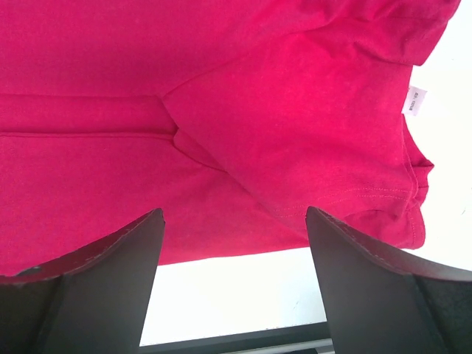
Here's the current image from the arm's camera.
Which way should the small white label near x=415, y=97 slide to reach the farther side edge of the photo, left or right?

left

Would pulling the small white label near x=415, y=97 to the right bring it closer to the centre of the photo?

no

